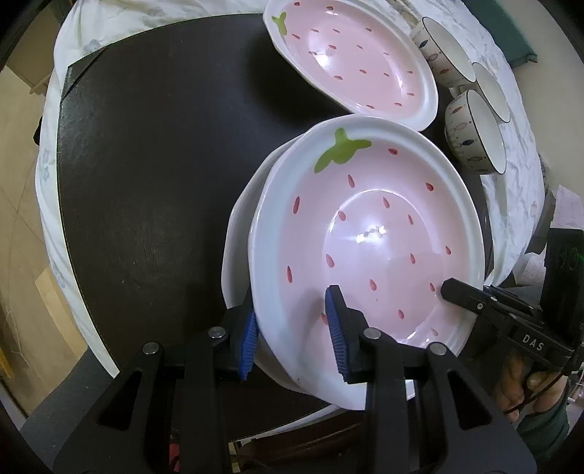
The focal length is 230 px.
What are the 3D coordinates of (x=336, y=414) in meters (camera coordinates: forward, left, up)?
(0.177, -0.045, -0.189)

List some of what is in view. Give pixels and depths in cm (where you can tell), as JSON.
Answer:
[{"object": "white cloth", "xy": [518, 153]}, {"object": "dark round mat", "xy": [156, 182], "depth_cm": 12.5}]

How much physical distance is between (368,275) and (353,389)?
2.95 inches

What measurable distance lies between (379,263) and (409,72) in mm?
225

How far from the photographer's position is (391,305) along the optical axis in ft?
0.483

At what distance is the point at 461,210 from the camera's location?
15.3cm

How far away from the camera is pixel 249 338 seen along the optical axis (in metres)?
0.079

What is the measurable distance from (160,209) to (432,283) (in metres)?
0.212

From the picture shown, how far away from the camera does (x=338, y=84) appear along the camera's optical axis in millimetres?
163

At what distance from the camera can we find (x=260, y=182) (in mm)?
116

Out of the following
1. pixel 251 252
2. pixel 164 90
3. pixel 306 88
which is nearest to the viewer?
pixel 251 252

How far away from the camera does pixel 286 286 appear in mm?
111

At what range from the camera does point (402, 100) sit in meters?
0.184

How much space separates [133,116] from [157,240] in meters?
0.094

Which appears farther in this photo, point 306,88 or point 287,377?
point 306,88

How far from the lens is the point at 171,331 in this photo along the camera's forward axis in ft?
0.427

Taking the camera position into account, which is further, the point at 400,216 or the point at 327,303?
the point at 400,216

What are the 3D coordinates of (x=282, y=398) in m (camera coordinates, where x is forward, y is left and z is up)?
(0.158, 0.010, -0.143)
